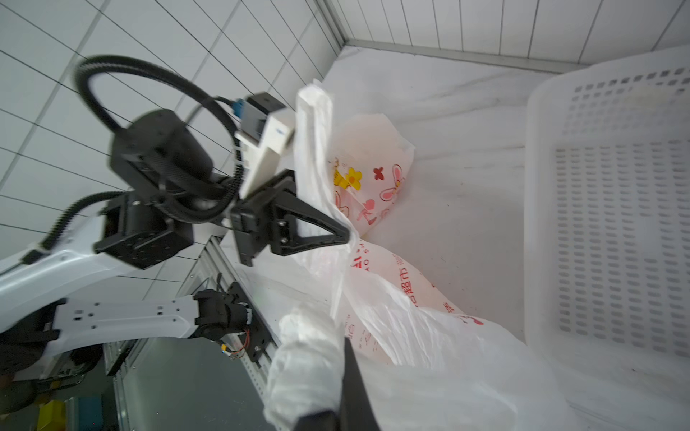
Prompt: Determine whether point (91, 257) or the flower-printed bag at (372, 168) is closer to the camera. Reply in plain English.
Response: Going with point (91, 257).

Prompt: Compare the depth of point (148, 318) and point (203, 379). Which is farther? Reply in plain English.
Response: Point (203, 379) is deeper.

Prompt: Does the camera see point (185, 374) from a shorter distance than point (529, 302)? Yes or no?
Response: No

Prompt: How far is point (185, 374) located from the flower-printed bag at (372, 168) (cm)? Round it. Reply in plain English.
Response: About 71 cm.

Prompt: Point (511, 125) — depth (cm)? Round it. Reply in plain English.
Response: Somewhere near 44 cm.

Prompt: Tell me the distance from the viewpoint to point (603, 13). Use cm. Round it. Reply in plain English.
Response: About 34 cm.

